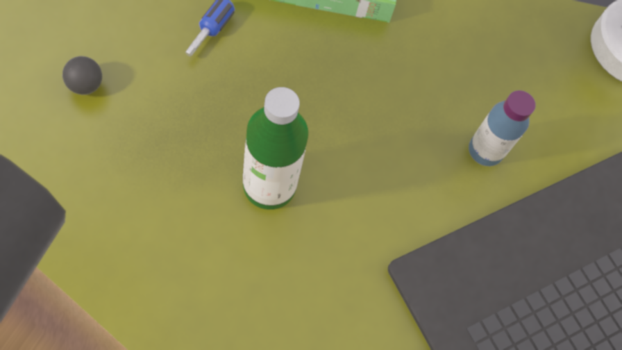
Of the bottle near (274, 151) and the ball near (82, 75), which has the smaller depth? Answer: the bottle
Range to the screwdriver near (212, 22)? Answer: 85.7 centimeters
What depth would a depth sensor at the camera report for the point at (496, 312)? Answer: 76.3 centimeters
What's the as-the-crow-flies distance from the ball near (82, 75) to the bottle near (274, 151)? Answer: 26.1 centimeters
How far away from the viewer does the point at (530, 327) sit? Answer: 76.0 centimeters
